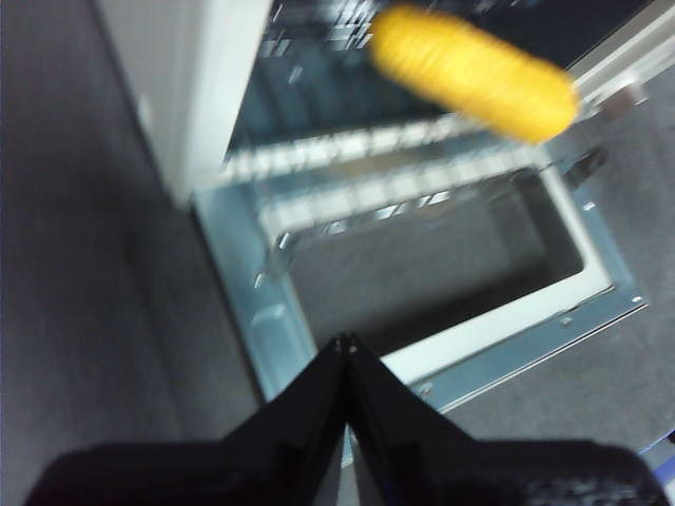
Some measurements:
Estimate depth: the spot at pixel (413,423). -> 8.3 cm.
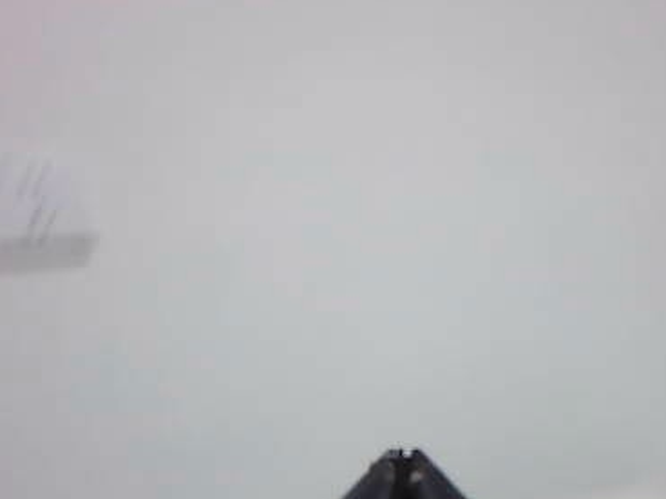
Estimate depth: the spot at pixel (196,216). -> 73.6 cm.
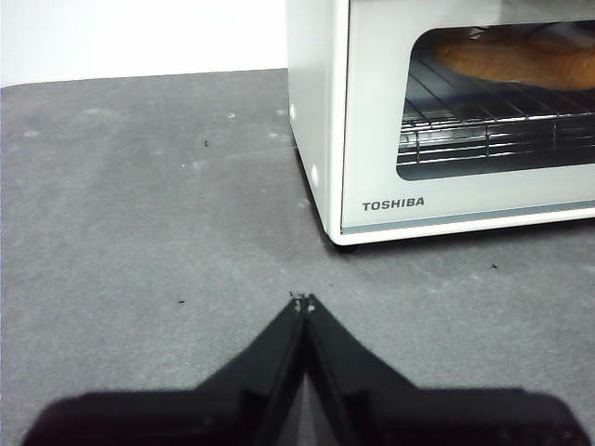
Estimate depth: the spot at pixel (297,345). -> 10.1 cm.
